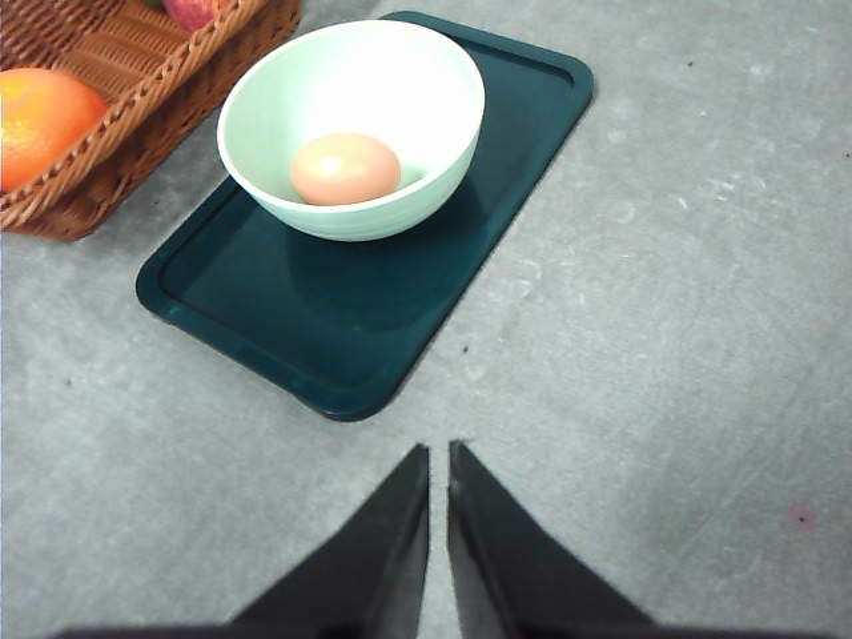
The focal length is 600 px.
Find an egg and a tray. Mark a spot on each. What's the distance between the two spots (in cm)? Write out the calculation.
Egg: pixel (348, 167), depth ≈ 29.8 cm
Tray: pixel (333, 320), depth ≈ 30.7 cm
Gap in the image plane ≈ 7.6 cm
Depth gap = 30.7 - 29.8 = 0.9 cm
Straight-line distance = √(gap in the image plane² + depth gap²) = √(7.6² + 0.9²) = 7.7 cm
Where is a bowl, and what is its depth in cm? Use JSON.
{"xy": [392, 80], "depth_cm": 34.2}
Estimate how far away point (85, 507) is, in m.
0.276
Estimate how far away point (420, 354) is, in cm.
29.6
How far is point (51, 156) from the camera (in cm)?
33.3
